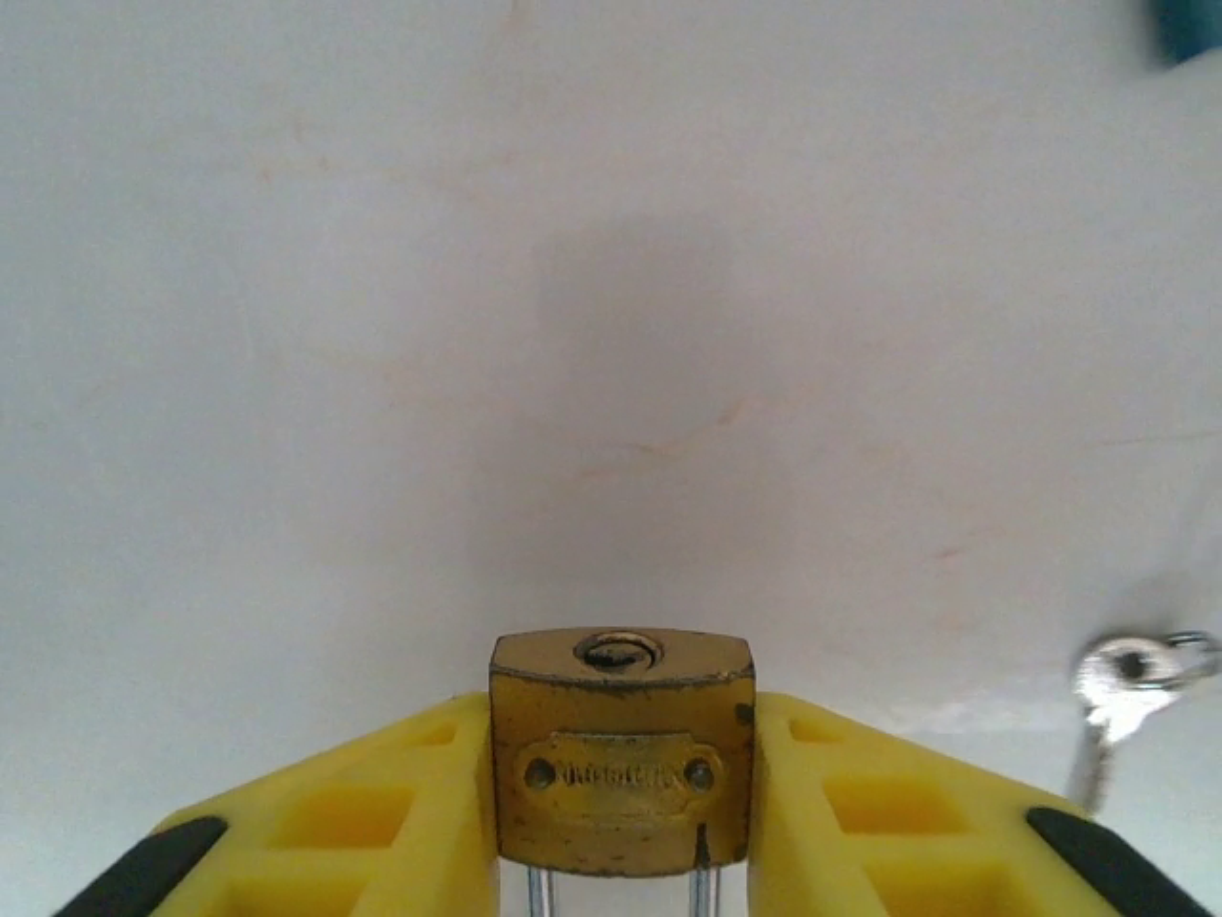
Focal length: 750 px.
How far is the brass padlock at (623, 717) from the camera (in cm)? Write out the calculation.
Actual size ~ 2.6 cm
Endpoints: (620, 629), (629, 878)
Size in pixels = sqrt((629 - 620)**2 + (878 - 629)**2) = 249 px
Distance from the camera = focal length * actual size / size in pixels = 750 * 2.6 / 249 = 7.8 cm
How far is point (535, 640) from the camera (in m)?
0.090
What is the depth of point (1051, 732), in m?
0.126
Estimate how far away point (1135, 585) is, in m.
0.120
